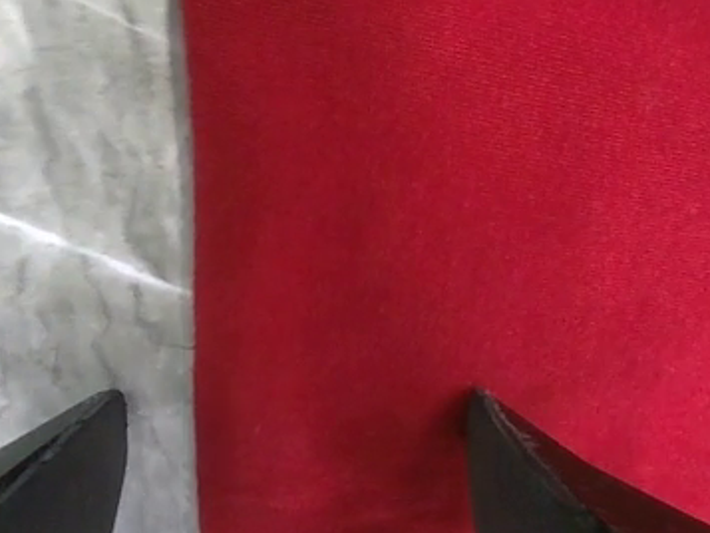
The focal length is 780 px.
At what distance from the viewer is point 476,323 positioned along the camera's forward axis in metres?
0.156

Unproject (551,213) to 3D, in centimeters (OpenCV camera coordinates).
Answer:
(3.7, -1.0, 15.2)

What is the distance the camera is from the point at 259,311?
0.145 m

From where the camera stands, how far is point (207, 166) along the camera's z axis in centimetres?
13.5

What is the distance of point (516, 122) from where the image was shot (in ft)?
0.476

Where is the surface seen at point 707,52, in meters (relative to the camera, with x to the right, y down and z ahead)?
(0.066, -0.040, 0.151)

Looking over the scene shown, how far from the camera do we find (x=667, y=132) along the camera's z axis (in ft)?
0.506

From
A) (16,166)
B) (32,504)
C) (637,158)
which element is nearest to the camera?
(32,504)

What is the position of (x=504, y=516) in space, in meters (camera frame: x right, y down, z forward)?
(0.022, 0.037, 0.115)

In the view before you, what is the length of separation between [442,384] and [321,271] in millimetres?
35

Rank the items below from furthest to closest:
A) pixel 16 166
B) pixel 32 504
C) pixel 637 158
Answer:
pixel 637 158 → pixel 16 166 → pixel 32 504

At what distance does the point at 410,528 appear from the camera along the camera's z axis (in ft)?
0.554

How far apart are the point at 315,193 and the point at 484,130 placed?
0.107 ft

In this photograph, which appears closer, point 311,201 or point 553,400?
point 311,201

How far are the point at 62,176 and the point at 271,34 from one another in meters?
0.043

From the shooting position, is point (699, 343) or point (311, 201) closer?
point (311, 201)

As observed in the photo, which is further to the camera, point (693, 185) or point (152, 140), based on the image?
point (693, 185)

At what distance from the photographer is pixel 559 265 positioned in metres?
0.156

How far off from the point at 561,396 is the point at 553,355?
0.010m

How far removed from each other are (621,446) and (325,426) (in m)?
0.068

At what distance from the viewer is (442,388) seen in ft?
0.519

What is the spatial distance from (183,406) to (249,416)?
13 mm

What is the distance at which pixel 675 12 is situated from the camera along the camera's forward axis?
147 millimetres
